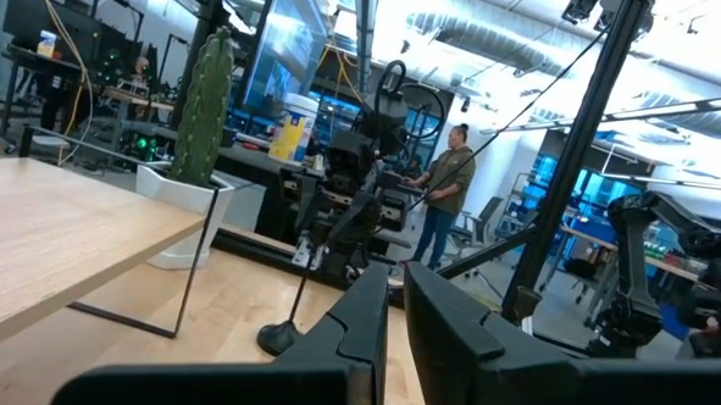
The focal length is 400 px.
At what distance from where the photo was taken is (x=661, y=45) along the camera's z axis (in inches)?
142.67

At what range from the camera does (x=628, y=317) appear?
788mm

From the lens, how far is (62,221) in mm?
286

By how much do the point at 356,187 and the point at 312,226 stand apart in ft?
0.252

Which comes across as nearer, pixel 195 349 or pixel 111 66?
pixel 195 349

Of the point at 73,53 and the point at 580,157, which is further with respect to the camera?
the point at 73,53

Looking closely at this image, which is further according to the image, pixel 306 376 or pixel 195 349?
pixel 195 349

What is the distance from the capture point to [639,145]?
4743 millimetres

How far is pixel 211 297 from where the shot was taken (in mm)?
567

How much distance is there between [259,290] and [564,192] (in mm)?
582

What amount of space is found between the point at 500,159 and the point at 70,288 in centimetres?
509.5

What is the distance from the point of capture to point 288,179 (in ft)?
1.820

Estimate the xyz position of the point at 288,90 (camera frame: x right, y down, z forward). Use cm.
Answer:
(-25.4, -39.2, 138.9)

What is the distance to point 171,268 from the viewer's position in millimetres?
601

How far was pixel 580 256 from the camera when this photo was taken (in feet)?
15.559

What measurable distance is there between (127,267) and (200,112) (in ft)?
1.264

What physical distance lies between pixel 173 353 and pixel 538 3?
4497 mm

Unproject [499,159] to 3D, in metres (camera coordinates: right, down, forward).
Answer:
(1.717, -0.535, 4.912)

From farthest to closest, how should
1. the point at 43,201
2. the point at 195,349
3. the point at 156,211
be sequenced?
the point at 195,349
the point at 156,211
the point at 43,201

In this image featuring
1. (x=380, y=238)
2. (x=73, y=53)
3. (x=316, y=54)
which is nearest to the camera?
(x=380, y=238)

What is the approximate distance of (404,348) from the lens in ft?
2.023

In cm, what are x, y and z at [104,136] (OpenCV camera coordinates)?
(-291.2, -75.5, 442.1)

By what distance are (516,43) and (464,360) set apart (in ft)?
15.557
